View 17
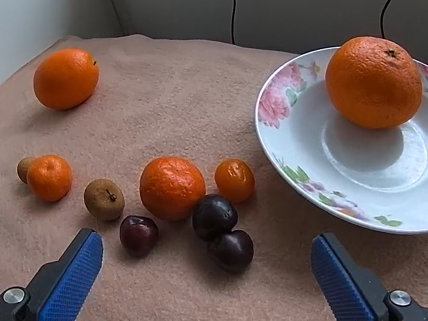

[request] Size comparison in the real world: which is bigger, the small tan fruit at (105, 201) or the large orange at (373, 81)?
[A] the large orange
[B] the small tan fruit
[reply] [A] the large orange
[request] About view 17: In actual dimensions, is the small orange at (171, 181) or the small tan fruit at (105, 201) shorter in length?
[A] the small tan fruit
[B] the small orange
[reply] [A] the small tan fruit
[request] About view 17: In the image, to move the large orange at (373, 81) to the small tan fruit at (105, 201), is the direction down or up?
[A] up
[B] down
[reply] [B] down
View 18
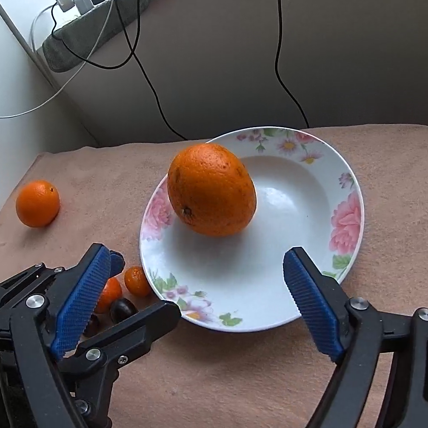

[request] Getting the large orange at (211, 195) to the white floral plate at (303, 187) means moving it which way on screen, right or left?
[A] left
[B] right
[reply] [B] right
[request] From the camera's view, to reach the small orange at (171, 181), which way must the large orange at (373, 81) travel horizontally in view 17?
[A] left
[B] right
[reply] [A] left
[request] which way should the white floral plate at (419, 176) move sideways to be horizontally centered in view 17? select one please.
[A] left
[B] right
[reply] [A] left
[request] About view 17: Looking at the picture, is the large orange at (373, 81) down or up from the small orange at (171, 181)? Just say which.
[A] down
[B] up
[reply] [B] up
